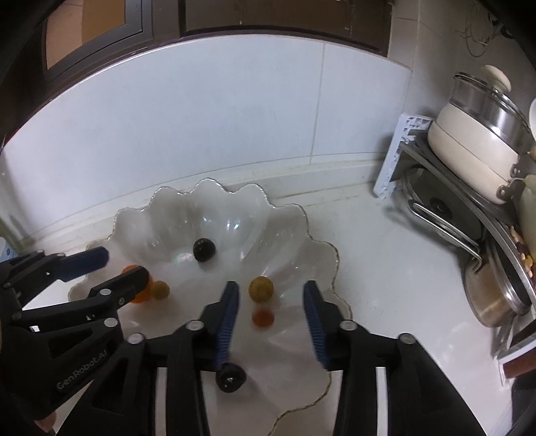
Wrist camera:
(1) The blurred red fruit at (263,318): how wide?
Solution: 0.023 metres
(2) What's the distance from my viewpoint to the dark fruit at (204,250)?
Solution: 0.236 metres
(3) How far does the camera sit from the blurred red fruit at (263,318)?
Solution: 0.199 metres
